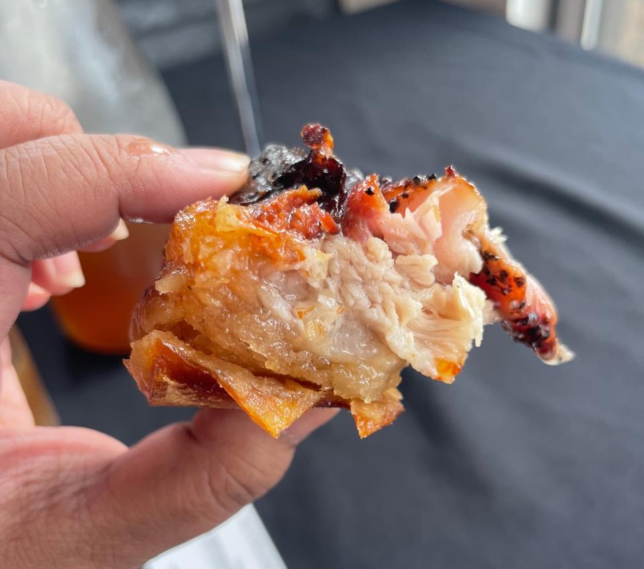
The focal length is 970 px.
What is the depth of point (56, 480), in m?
0.227
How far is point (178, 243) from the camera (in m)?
0.196
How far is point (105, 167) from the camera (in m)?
0.211
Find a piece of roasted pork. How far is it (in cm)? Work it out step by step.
Pixel: (327, 292)
Opposite edges: (135, 319), (518, 265)
Size in the image = √((518 − 135)² + (319 − 265)²) = 387 px
Actual size ≈ 8.0 cm
Depth = focal length × actual size ÷ size in the image = 970 × 8.0 ÷ 387 = 20.1 cm
